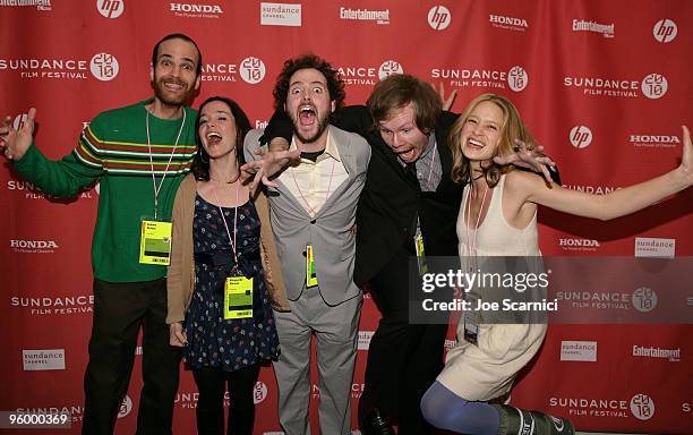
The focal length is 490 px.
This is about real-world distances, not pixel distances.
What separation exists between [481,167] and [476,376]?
98cm

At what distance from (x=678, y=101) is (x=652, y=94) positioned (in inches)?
6.9

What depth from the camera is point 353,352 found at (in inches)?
104

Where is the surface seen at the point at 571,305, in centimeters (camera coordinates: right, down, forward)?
(151, 59, 331)

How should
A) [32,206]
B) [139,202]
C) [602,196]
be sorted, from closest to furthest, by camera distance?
1. [602,196]
2. [139,202]
3. [32,206]

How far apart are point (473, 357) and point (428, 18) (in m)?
2.08

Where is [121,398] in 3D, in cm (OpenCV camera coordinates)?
(-128, 103, 279)

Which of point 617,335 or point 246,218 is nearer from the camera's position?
point 246,218

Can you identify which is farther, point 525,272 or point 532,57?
point 532,57

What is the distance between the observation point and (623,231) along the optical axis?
3.30 m

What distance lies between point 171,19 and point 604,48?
9.05 feet

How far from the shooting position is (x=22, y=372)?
3.12 metres

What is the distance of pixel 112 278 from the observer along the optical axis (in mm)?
2570

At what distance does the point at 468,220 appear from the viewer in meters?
2.43

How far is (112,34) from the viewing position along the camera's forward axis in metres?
3.00

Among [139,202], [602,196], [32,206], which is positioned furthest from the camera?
[32,206]

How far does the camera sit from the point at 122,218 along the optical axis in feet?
8.38

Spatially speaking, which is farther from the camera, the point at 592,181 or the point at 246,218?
the point at 592,181

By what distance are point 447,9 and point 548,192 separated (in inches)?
61.3

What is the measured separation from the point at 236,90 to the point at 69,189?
113cm

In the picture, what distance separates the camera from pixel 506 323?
2301 millimetres

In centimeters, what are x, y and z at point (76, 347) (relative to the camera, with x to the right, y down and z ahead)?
(-172, 83, 314)

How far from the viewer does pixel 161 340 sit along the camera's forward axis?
2.67 m
